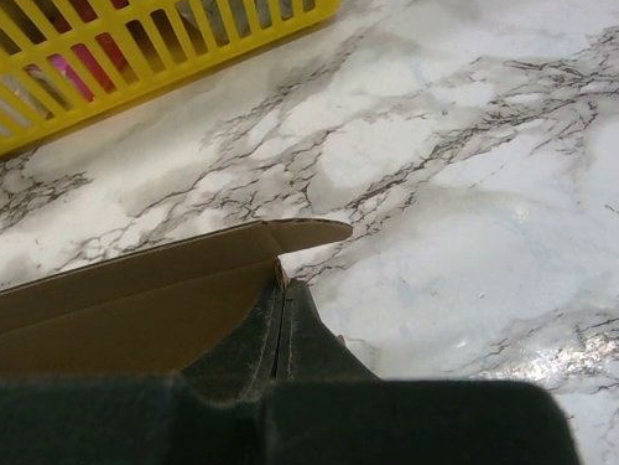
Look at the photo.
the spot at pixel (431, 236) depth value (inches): 9.4
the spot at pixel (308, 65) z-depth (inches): 12.0
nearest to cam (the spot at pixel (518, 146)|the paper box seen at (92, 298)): paper box seen at (92, 298)
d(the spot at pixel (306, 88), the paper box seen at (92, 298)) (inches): 7.9
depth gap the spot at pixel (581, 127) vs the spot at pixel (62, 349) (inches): 3.6
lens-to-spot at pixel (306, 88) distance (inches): 11.7
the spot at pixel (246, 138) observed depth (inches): 11.3
